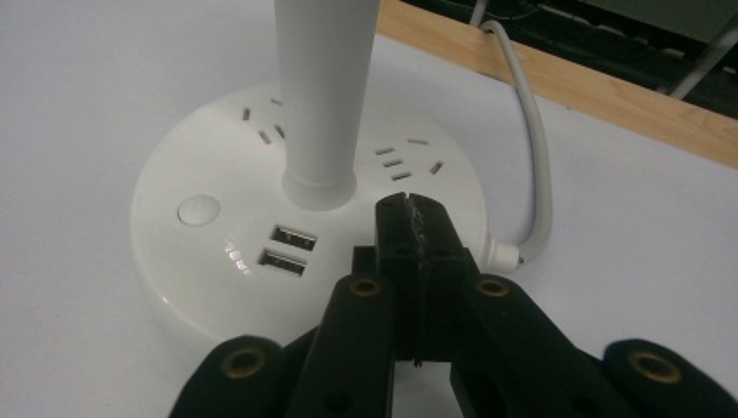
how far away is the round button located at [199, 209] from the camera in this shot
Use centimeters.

11.5 cm

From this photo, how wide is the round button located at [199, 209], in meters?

0.012 m

